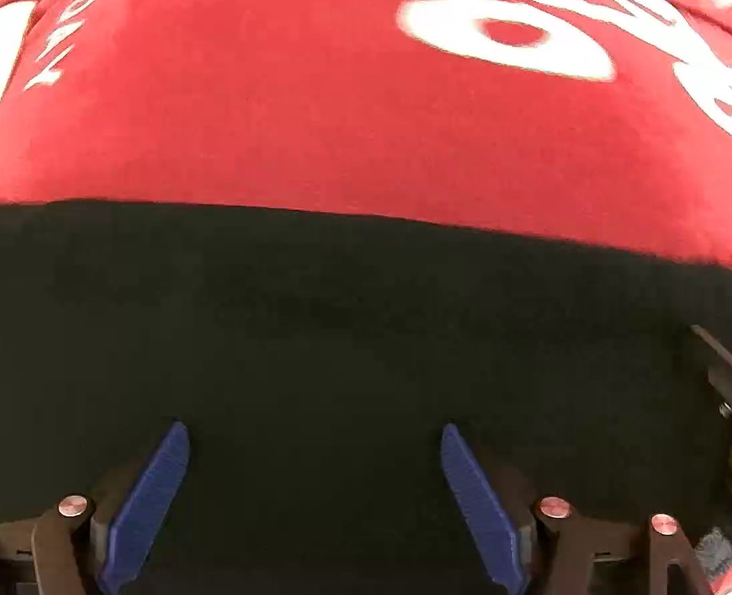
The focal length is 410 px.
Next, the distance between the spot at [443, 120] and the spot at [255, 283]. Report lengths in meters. 0.085 m.
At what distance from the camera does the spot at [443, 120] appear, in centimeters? 13.3 cm.
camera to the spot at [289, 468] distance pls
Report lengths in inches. 4.3 in.
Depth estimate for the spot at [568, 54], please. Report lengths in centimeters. 14.4 cm.
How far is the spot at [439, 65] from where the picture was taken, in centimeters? 13.9 cm.
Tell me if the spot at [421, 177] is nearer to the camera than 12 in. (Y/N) Y.
